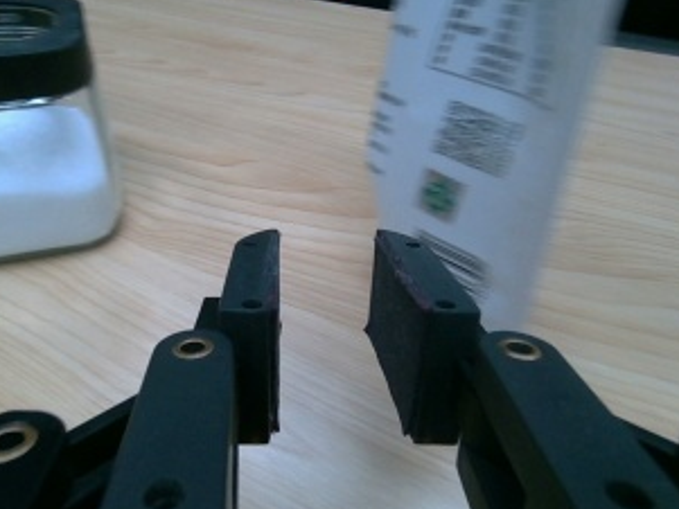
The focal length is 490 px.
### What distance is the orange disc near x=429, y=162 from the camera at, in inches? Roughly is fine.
orange disc not visible

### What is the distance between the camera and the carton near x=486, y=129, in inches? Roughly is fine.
5

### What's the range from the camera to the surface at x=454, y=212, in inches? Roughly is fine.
6

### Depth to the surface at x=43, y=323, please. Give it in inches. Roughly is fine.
6

